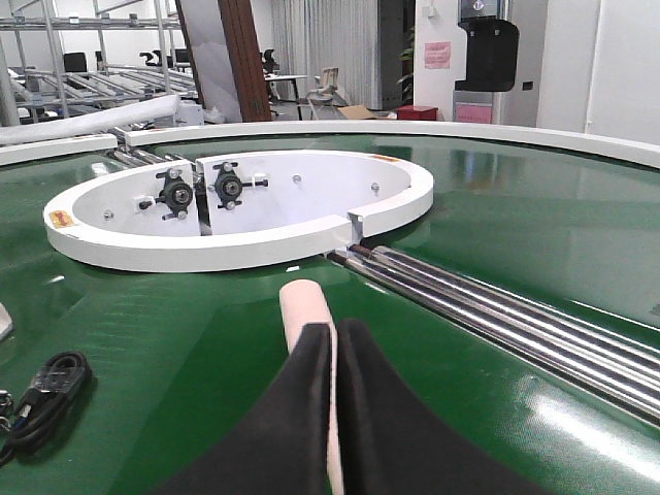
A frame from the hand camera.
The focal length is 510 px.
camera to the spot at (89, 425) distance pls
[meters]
About 0.376 meters
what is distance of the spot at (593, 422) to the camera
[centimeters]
About 35.9 centimeters
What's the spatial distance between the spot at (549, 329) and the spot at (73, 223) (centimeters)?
About 60.4 centimeters
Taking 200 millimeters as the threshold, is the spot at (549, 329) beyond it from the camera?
Yes
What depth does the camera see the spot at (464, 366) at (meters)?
About 0.426 meters
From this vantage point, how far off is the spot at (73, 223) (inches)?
About 27.5 inches
